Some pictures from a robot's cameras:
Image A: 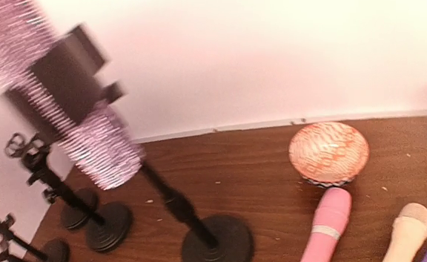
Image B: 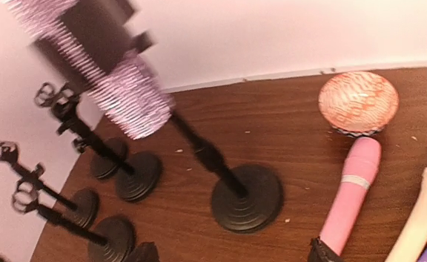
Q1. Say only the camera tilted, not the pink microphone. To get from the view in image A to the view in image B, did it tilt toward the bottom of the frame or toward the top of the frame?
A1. Toward the bottom of the frame.

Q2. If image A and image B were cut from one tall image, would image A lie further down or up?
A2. Up.

